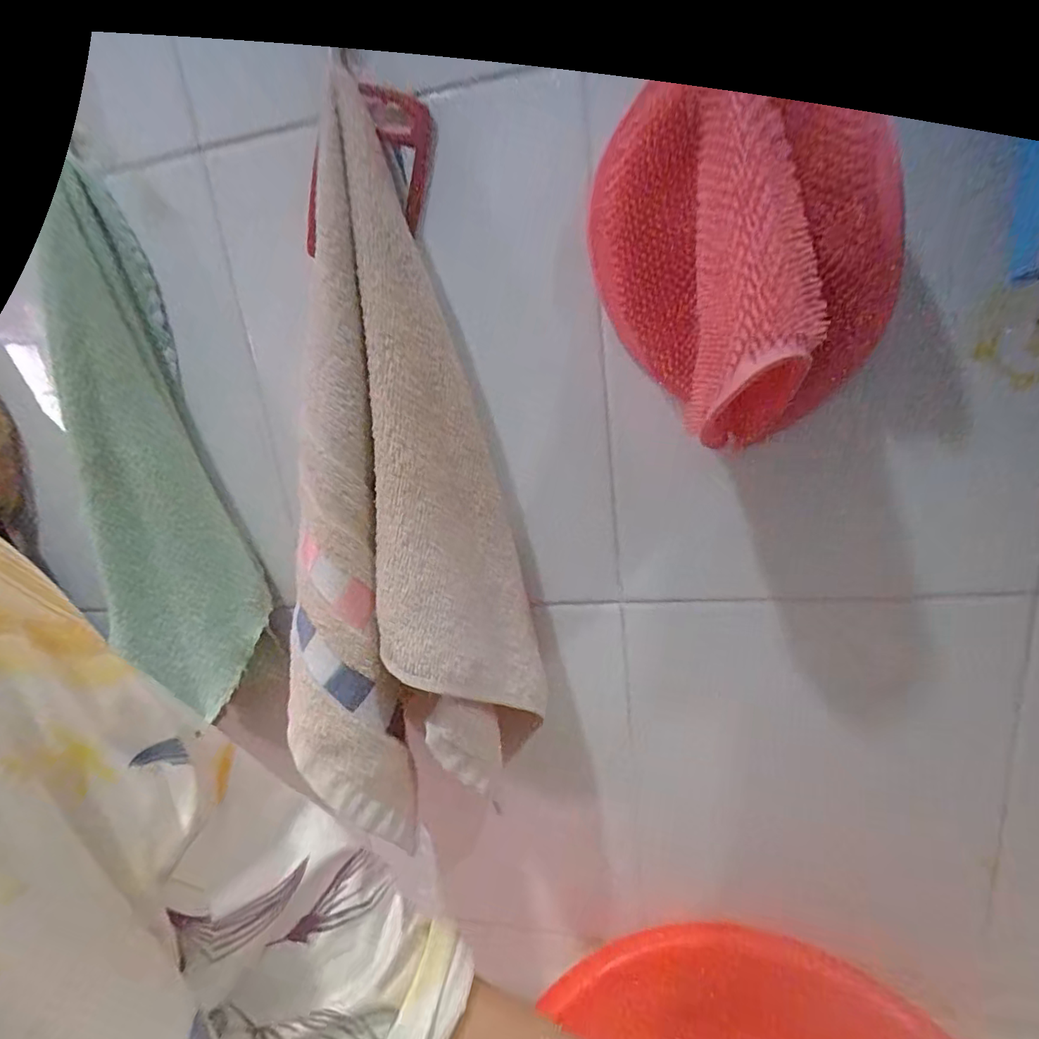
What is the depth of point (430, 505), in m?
0.284
